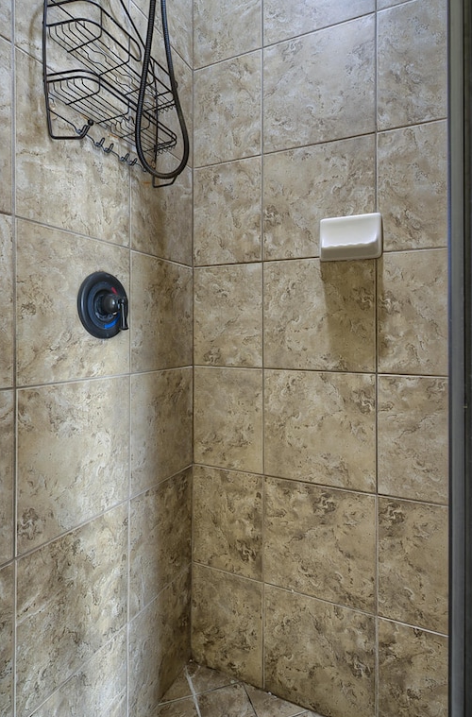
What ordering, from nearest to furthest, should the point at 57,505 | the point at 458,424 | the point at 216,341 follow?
the point at 458,424 → the point at 57,505 → the point at 216,341

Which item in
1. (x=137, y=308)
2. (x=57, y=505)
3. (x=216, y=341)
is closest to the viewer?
(x=57, y=505)

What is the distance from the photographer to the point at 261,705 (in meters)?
1.28

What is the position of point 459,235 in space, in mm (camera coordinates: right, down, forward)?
(204, -113, 375)

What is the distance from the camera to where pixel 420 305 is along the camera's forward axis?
1100mm

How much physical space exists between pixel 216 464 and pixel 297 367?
0.44m

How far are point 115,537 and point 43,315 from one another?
0.60 m

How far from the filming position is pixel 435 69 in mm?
1043

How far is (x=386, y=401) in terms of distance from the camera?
3.77 feet

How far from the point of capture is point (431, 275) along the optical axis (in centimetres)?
108

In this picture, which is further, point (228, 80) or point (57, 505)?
point (228, 80)

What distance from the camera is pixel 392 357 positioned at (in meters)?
1.14

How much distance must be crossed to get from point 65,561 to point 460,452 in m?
0.86

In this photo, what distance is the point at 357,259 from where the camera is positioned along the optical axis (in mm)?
1148

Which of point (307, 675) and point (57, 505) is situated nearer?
point (57, 505)

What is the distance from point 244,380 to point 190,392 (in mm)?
202

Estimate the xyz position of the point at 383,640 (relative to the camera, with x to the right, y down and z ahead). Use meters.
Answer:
(0.40, 0.77, 1.17)

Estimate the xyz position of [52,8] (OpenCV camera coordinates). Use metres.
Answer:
(-0.39, -0.73, 0.81)

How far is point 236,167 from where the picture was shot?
4.28 feet

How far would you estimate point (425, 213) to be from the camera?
1077mm

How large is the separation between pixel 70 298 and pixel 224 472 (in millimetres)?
776

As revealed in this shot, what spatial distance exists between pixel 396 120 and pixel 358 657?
58.9 inches
